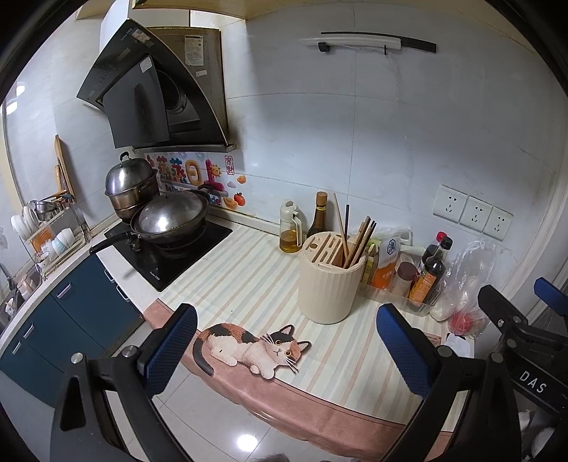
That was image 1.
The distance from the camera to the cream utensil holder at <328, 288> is 45.4cm.
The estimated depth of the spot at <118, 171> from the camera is 77.2cm.
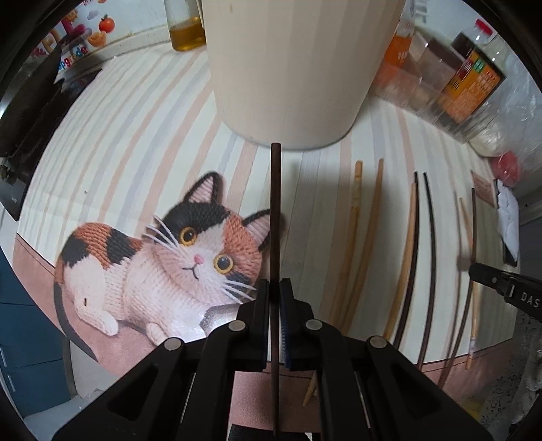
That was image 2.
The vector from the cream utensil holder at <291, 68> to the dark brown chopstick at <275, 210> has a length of 9.5cm.
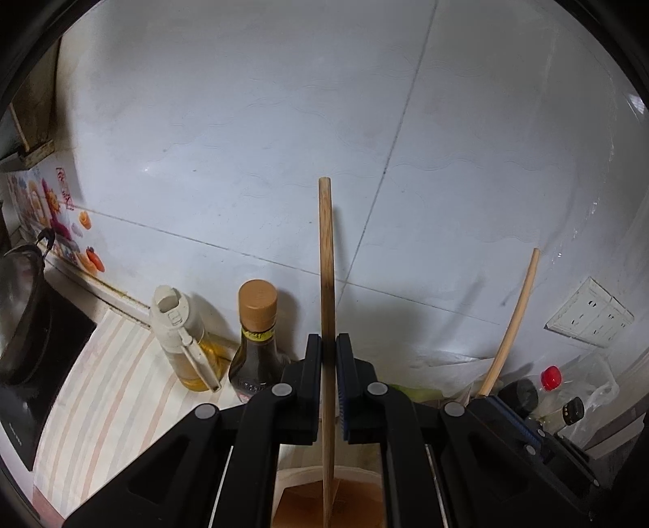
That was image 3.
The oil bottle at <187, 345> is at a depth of 23.2cm.
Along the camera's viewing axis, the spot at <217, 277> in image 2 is 16.2cm out.
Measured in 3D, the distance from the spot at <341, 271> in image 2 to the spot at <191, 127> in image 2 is 21.4cm.
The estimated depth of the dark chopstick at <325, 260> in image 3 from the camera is 13.0cm.
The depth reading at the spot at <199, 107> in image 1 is 54.6cm.
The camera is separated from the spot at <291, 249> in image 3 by 21.6cm.
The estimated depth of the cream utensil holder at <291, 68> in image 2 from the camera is 10.0cm.
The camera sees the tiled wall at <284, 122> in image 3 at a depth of 14.3cm.
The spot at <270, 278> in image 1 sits 69.0cm from the camera.
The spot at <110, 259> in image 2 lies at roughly 15.9cm from the camera.
